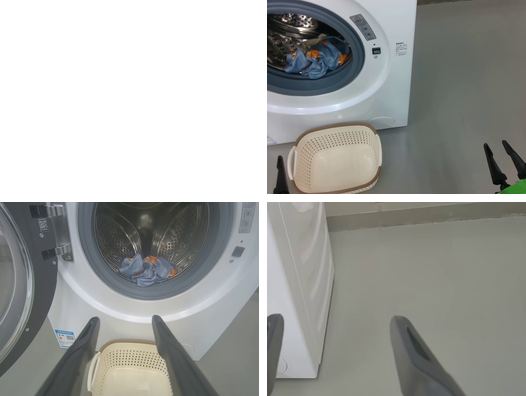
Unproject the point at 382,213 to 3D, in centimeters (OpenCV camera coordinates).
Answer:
(-5.0, -31.9, 100.1)

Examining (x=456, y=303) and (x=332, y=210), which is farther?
(x=332, y=210)

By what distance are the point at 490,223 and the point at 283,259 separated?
33.74 inches

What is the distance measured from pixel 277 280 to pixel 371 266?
0.495 m

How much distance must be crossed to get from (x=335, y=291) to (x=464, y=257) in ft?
1.317

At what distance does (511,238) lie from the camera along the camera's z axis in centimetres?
95.3

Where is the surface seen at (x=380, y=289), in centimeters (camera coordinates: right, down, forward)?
(-4.4, -2.7, 76.4)

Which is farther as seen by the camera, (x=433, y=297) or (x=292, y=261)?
(x=433, y=297)

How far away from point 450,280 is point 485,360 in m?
0.265

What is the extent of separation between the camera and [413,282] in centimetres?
78.6

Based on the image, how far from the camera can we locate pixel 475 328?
65.3 cm

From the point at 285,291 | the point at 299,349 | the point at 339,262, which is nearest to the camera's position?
the point at 285,291

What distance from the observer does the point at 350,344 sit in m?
0.611

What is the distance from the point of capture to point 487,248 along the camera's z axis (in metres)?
0.911

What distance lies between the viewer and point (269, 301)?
0.389 meters

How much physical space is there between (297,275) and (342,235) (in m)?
0.643

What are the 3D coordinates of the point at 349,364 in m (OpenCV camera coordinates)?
(-0.098, 0.138, 0.572)

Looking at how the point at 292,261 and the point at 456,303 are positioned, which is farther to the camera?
the point at 456,303

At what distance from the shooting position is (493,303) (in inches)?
28.30

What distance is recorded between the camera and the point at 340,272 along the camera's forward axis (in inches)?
32.46

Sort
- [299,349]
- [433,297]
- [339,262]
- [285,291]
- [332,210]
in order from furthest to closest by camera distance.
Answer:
[332,210] → [339,262] → [433,297] → [299,349] → [285,291]

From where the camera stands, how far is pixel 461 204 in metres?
1.034

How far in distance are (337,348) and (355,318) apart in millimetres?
100
